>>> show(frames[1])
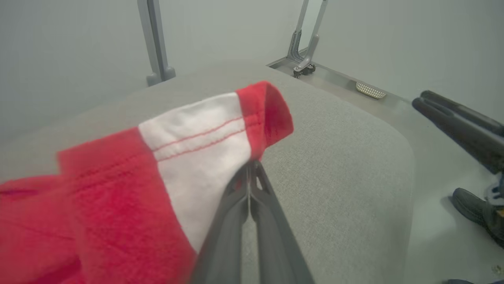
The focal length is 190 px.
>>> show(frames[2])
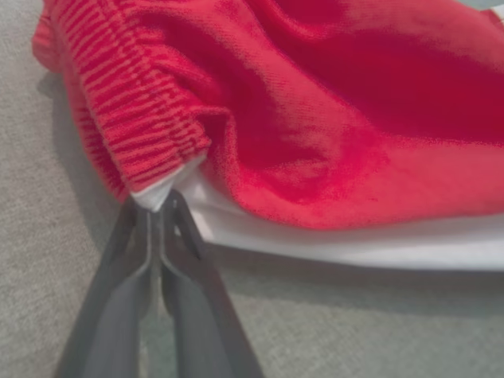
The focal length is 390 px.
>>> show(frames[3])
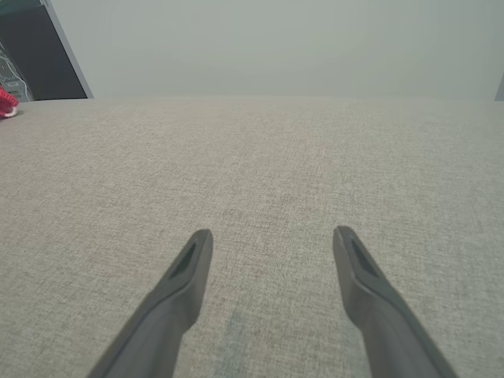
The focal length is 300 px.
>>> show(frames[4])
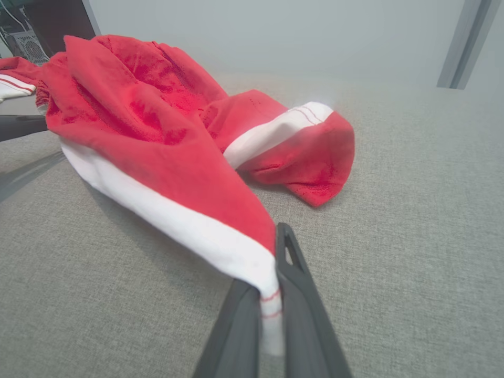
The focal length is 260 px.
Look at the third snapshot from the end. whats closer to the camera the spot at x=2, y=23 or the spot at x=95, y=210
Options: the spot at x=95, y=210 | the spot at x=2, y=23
the spot at x=95, y=210
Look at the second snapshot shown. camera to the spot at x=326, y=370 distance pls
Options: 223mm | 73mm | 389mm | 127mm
127mm
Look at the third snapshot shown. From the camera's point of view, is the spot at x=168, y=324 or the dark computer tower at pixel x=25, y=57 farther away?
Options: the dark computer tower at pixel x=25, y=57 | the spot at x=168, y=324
the dark computer tower at pixel x=25, y=57
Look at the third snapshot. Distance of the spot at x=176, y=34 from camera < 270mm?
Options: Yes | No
No
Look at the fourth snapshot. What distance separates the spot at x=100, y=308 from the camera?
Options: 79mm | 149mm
149mm
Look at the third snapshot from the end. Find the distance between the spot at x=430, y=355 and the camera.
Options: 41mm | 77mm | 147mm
147mm
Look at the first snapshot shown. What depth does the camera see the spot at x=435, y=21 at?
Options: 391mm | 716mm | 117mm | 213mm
716mm
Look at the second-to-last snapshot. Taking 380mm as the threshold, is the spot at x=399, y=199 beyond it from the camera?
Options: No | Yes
No
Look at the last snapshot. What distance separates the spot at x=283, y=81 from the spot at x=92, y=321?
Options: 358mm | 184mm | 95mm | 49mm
358mm
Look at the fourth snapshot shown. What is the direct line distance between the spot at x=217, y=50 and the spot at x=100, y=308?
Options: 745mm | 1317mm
745mm
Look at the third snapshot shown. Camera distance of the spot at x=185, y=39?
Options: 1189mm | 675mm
675mm
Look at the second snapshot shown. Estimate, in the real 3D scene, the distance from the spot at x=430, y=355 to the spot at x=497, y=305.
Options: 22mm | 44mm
44mm
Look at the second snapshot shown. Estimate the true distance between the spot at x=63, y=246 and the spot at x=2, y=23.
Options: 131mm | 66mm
131mm
